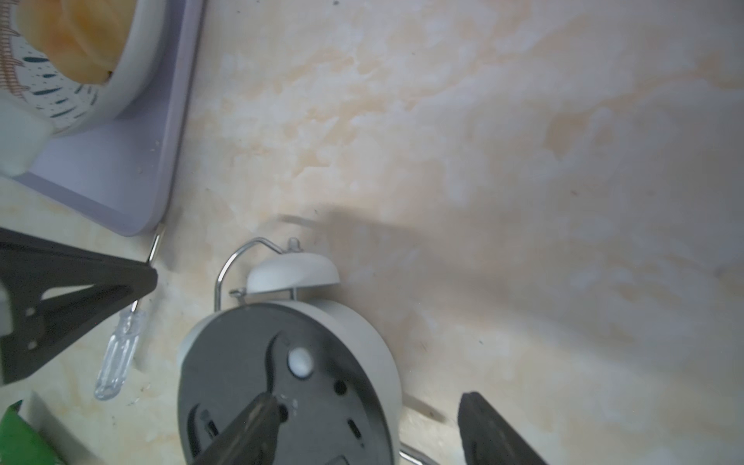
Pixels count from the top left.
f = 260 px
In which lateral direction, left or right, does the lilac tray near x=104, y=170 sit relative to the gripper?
left
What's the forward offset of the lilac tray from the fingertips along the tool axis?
0.17 metres
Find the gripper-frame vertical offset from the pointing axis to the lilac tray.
up 0.04 metres
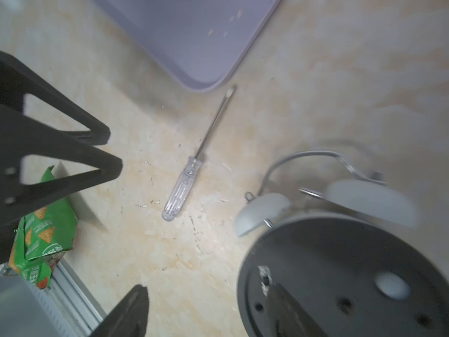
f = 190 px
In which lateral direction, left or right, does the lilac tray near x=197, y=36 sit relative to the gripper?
left
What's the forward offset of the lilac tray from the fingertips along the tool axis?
0.15 metres
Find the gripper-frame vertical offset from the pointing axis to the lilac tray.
up 0.12 metres
